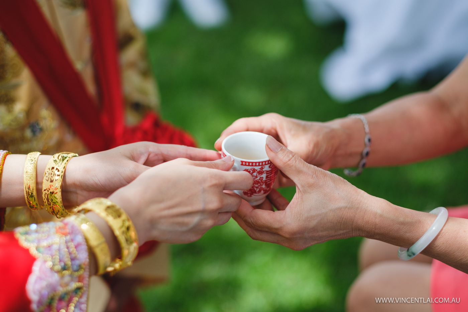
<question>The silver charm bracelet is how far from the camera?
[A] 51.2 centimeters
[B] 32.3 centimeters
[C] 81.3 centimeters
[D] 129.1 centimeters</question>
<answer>[A] 51.2 centimeters</answer>
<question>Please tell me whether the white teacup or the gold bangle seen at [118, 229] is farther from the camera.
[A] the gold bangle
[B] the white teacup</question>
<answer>[B] the white teacup</answer>
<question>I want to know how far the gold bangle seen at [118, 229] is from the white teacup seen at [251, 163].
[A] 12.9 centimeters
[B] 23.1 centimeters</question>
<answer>[A] 12.9 centimeters</answer>
